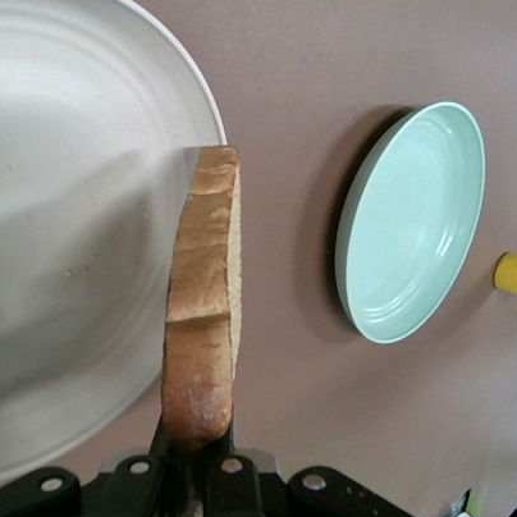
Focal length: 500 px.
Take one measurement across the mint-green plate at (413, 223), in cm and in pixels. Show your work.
Real size ≈ 19.4 cm
Edges: (369, 339), (448, 102)
Size in the image = √((448 − 369)² + (339 − 102)²) = 250 px
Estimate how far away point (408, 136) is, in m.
0.381
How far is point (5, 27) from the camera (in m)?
0.158
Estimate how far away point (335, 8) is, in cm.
30.6
